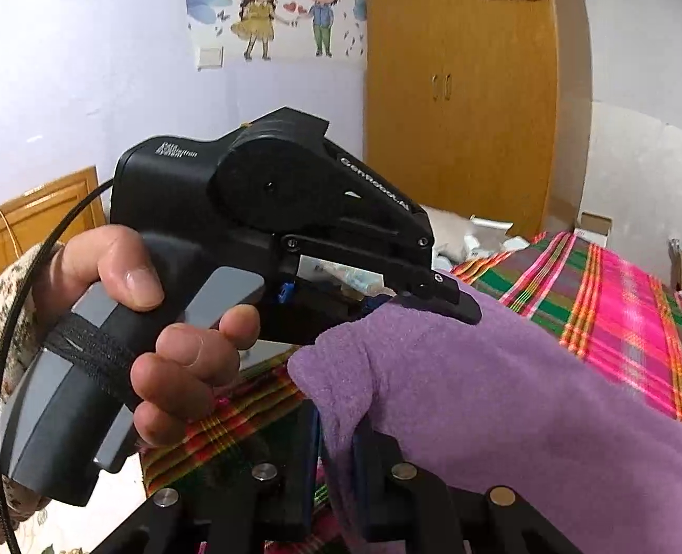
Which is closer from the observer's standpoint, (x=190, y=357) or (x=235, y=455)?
(x=190, y=357)

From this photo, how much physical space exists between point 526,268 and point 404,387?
335 mm

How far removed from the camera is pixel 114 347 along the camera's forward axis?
0.079 m

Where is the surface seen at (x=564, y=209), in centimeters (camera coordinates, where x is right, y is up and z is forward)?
(80.9, 27.8, 95.1)

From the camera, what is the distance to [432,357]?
13.9 cm

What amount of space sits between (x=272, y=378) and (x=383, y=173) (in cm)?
122.6

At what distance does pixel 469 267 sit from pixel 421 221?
0.262 metres

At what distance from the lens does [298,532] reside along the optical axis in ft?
0.184

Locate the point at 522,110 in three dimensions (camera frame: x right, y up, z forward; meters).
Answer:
(0.531, 0.513, 0.752)

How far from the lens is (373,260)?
0.442 ft

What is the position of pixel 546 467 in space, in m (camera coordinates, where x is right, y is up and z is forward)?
(0.097, -0.083, 0.106)

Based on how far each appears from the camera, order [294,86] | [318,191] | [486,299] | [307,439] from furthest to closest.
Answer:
[294,86]
[486,299]
[318,191]
[307,439]

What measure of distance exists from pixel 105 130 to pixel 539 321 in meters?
1.168

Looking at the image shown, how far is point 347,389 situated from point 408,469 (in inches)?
1.72

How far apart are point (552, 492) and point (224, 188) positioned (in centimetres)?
18.3

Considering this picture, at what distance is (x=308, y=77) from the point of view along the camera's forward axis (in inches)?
42.82

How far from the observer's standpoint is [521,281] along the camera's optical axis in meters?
0.338

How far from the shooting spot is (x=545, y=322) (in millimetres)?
265

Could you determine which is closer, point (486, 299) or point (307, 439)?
point (307, 439)

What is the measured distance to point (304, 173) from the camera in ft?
0.343

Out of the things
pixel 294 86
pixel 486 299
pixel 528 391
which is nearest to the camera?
pixel 528 391

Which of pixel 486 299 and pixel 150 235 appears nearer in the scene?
pixel 150 235

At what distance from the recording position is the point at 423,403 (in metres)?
0.124
